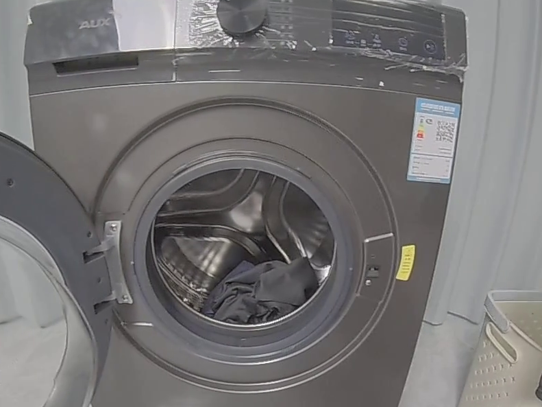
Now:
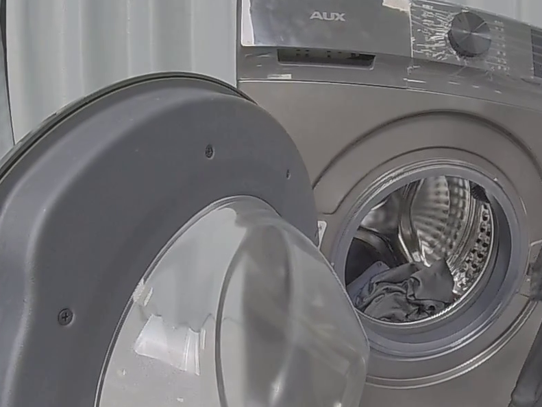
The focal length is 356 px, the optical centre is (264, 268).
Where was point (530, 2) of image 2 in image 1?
out of view
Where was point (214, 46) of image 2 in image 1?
hidden
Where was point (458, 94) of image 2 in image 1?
[236, 79]
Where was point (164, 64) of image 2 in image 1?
hidden
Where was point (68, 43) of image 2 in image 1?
out of view
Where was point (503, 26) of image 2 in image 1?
out of view
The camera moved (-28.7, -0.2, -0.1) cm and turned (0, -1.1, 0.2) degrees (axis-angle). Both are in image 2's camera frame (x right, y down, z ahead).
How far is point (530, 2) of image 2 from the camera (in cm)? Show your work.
Same point in image 1: out of view, so can't triangulate
Depth by eye ≈ 80.8 cm
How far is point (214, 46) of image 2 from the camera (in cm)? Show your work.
Same point in image 1: hidden, so can't triangulate
Depth by eye ≈ 85.5 cm
